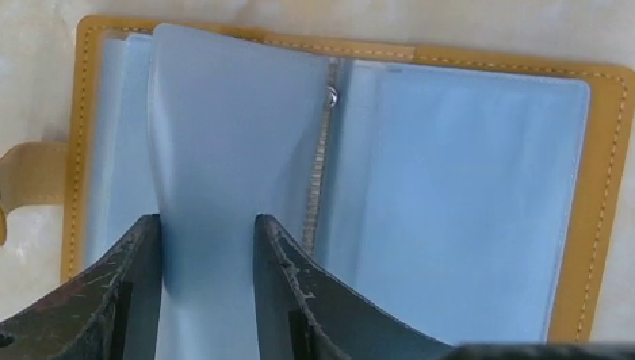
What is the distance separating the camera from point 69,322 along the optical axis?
0.077 m

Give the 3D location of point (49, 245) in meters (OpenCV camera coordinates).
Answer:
(-0.090, 0.023, 0.188)

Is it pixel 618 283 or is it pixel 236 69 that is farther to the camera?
pixel 618 283

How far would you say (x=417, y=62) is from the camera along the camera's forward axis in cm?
17.2

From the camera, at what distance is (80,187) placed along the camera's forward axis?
0.601ft

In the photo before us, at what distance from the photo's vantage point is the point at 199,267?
15.9 cm

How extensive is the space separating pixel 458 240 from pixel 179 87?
0.287 ft

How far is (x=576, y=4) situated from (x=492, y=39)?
0.90 inches

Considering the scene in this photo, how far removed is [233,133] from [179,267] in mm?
39

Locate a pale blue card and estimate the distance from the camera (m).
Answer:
[232,130], 0.157 m

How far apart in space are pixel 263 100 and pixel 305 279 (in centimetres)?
7.0

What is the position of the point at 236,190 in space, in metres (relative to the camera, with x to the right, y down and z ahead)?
(-0.022, 0.003, 0.158)

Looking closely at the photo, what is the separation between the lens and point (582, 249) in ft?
0.576

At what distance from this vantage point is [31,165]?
167 millimetres

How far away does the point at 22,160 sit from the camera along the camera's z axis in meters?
0.163

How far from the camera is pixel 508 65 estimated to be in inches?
6.73
